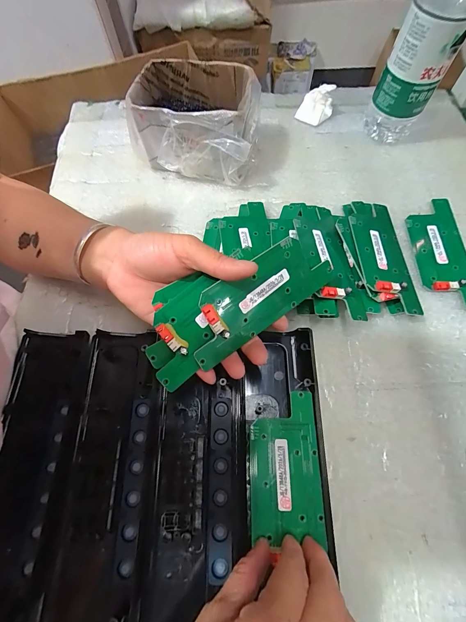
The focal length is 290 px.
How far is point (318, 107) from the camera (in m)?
0.37
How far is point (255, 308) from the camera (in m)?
0.22
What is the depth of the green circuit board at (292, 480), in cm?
23.3
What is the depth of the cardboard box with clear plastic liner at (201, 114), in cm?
34.3
